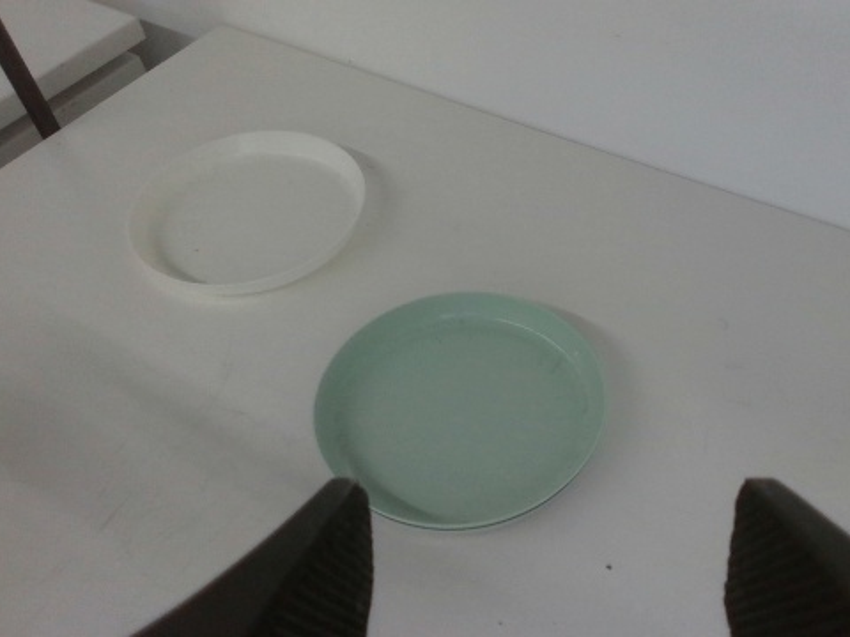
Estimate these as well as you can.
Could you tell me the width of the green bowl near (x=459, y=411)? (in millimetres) 183 mm.
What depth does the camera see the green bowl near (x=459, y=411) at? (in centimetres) 51.7 cm.
